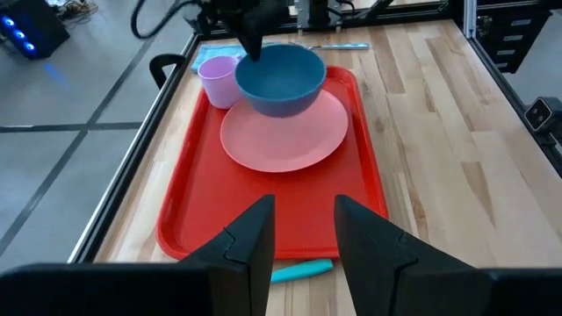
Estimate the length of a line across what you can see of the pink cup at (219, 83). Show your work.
Physical size ≈ 10.9 cm
Opposite edges: (217, 56), (221, 108)
Apparent size = √((221 - 217)² + (108 - 56)²) = 52 px
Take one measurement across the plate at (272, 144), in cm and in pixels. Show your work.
Physical size ≈ 23.9 cm
Opposite edges: (221, 141), (348, 126)
Apparent size = √((348 - 221)² + (141 - 126)²) = 128 px
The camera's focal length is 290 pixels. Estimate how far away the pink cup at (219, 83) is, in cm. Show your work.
Distance = focal length · physical size / apparent size = 290 · 10.9 / 52 = 60.8 cm
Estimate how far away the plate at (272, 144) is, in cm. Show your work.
Distance = focal length · physical size / apparent size = 290 · 23.9 / 128 = 54.1 cm
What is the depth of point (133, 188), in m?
0.52
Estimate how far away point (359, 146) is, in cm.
51.1
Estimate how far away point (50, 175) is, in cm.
180.6
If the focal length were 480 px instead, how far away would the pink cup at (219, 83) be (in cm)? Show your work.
Distance = focal length · physical size / apparent size = 480 · 10.9 / 52 = 100.6 cm
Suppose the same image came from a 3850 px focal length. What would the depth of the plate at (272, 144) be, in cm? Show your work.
Distance = focal length · physical size / apparent size = 3850 · 23.9 / 128 = 718.9 cm
